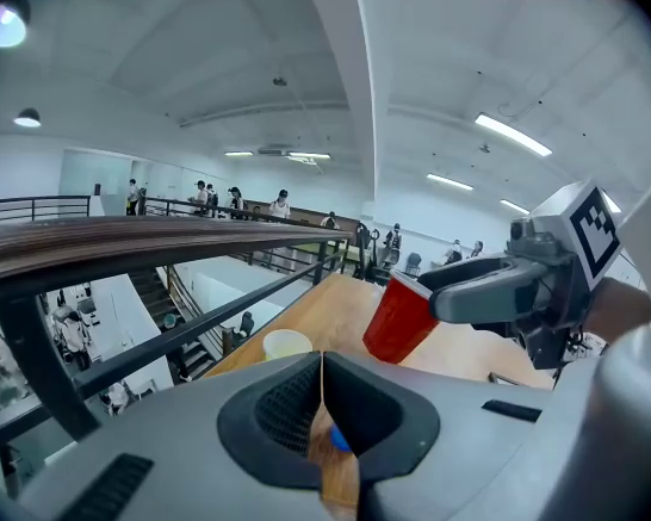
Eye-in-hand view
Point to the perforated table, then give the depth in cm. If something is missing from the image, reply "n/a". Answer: n/a
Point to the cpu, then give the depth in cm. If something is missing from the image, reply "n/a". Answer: n/a
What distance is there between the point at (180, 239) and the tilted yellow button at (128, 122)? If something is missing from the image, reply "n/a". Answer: n/a
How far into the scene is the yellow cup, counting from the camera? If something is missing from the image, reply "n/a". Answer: It's roughly 27.3 cm from the lens.
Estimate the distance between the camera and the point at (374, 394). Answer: 6.4 cm or so.
